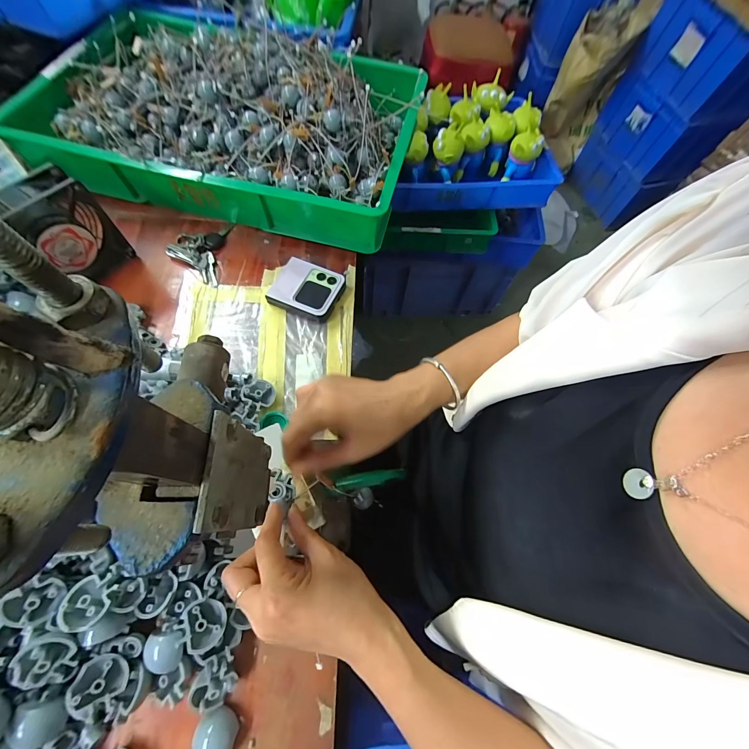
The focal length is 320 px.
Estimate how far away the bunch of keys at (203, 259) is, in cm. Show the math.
Edge pixels: (166, 252), (233, 226)
Actual span parallel to the image plane ~ 10.5 cm
Span in pixels = sqrt((233 - 166)**2 + (252 - 226)**2) = 72 px
Depth = focal length * actual span / span in pixels = 320 * 10.5 / 72 = 46.7 cm
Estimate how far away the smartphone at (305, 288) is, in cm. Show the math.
Edge pixels: (275, 277), (337, 300)
Actual span parallel to the image plane ~ 9.1 cm
Span in pixels = sqrt((337 - 275)**2 + (300 - 277)**2) = 66 px
Depth = focal length * actual span / span in pixels = 320 * 9.1 / 66 = 44.1 cm
